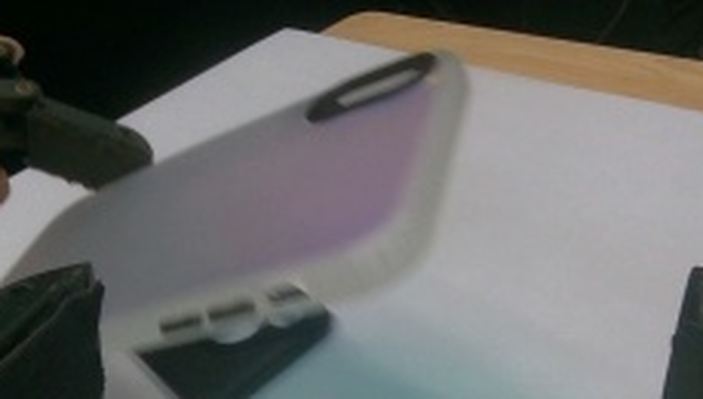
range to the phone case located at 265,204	0.137 m
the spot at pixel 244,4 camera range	1.352 m
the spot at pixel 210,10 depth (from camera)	1.295 m
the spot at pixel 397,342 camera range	0.295 m
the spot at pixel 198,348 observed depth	0.301 m
